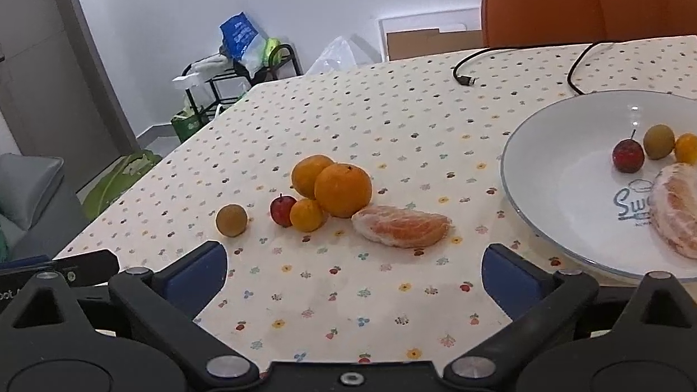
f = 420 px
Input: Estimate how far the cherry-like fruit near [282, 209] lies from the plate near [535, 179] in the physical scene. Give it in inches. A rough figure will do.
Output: 8 in
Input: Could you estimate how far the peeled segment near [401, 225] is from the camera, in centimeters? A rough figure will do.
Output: 27 cm
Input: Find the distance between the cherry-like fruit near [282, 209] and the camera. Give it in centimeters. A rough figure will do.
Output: 33 cm
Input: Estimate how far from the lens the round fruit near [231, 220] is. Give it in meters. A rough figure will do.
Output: 0.33 m
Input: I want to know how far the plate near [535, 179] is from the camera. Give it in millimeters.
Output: 266 mm
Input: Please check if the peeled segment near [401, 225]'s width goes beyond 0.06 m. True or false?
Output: false
